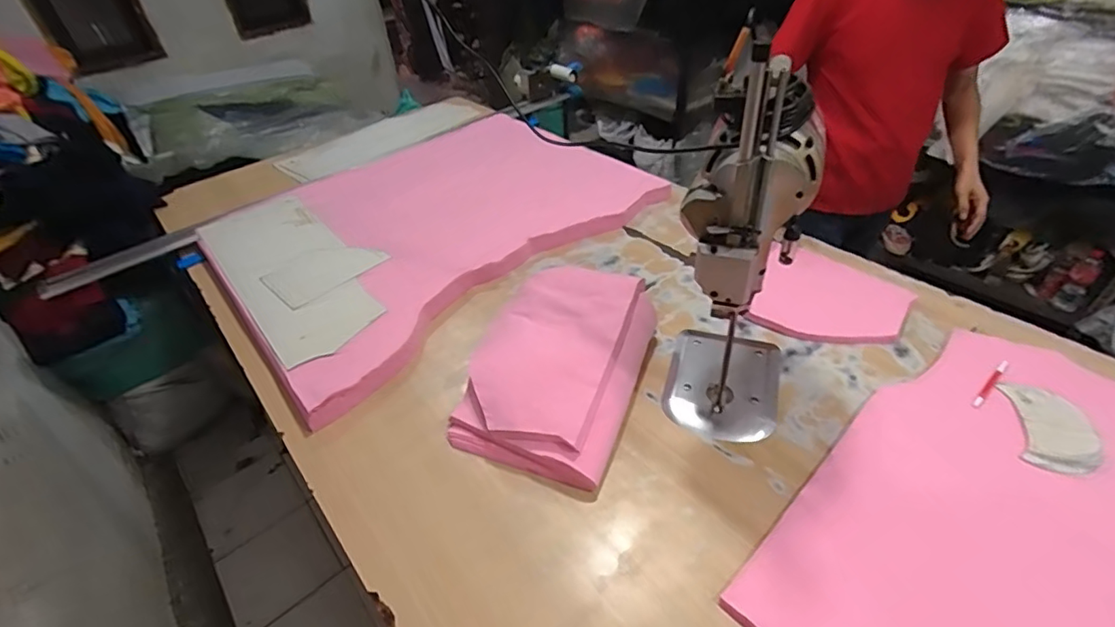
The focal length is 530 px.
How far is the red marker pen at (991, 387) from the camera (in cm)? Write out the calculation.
Edge pixels: (1006, 361), (973, 407)
Physical size across the view ≈ 9.7 cm
Size in the image = √((1006 − 973)² + (407 − 361)²) = 57 px
Distance from the camera = focal length × physical size ÷ size in the image = 530 × 9.7 ÷ 57 = 90.2 cm
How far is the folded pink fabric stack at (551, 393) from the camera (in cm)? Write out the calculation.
Edge pixels: (589, 269), (519, 469)
Physical size across the view ≈ 38.2 cm
Size in the image = √((589 − 519)² + (469 − 269)²) = 212 px
Distance from the camera = focal length × physical size ÷ size in the image = 530 × 38.2 ÷ 212 = 95.5 cm
